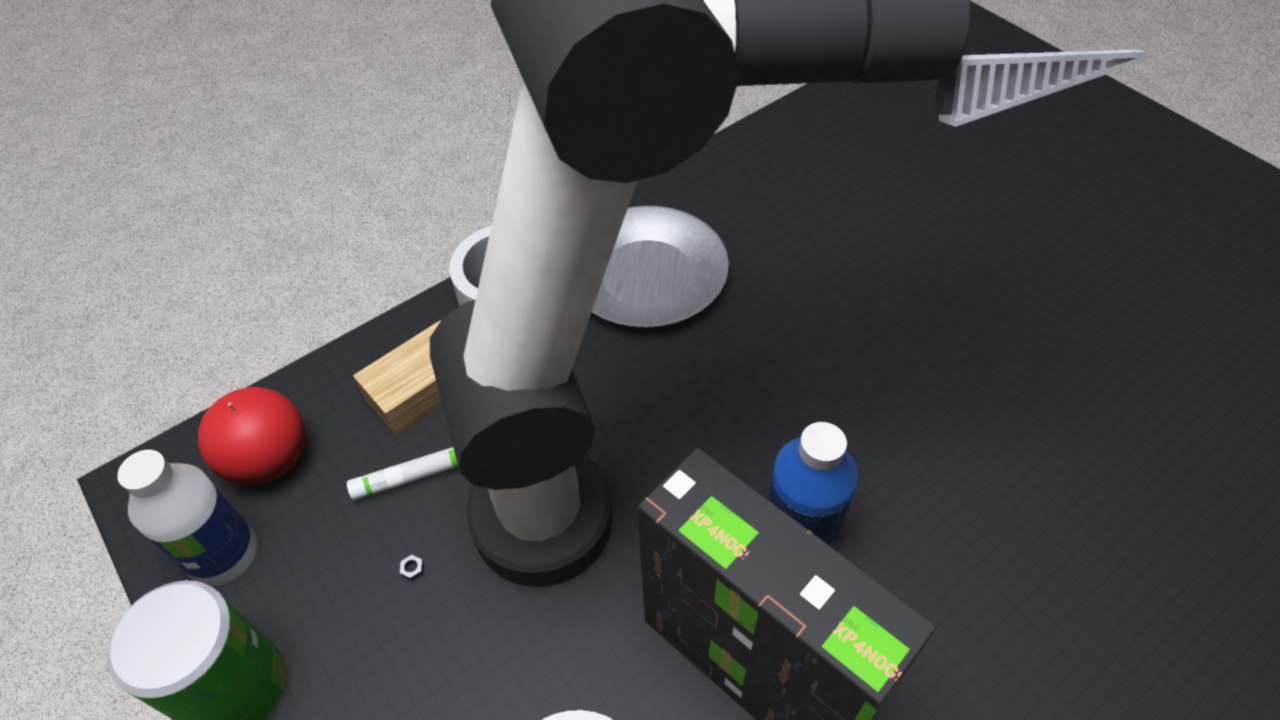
**Question:** how far apart the bottle @ <187, 518> and the marker @ <402, 474>
Options: 6.4 inches | 4.5 inches
**Answer:** 6.4 inches

**Question:** Which is nearer in depth, the bottle @ <187, 518> or the marker @ <402, 474>?
Options: the bottle | the marker
**Answer:** the bottle

**Question:** Next, the distance between the nut @ <409, 562> and the spot at pixel <415, 175>.
Options: 61.5 inches | 28.7 inches
**Answer:** 61.5 inches

**Question:** By what amount is the spot at pixel <385, 479> deeper than the box @ <768, 602>?
Options: 44.5 inches | 20.8 inches | 4.5 inches | 9.7 inches
**Answer:** 9.7 inches

**Question:** I'm wondering how far the spot at pixel <167, 685> is from the box @ <768, 602>.
Options: 20.6 inches | 14.3 inches
**Answer:** 14.3 inches

